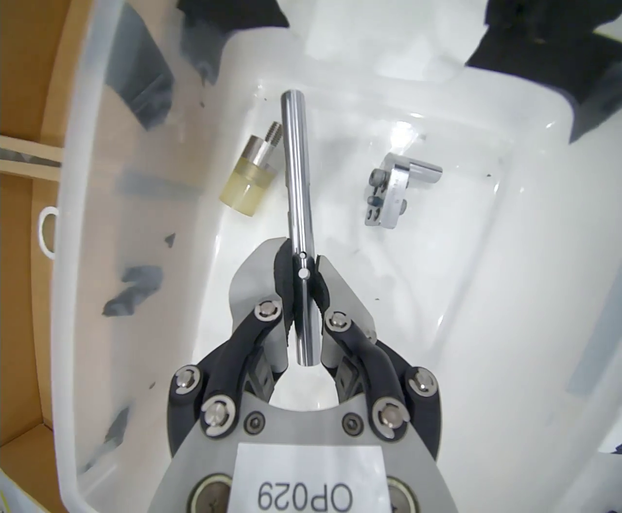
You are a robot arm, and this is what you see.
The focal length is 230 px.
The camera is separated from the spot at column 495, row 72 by 0.094 meters.
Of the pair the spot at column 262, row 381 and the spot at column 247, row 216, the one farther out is the spot at column 247, row 216.
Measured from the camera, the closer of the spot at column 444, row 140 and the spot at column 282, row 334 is the spot at column 282, row 334.
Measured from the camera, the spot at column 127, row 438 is 0.149 meters away.
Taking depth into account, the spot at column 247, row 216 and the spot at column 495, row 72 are 0.156 meters apart.
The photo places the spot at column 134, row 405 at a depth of 0.149 meters.
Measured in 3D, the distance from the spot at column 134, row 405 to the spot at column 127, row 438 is 0.026 meters.
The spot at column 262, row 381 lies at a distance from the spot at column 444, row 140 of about 0.165 meters.
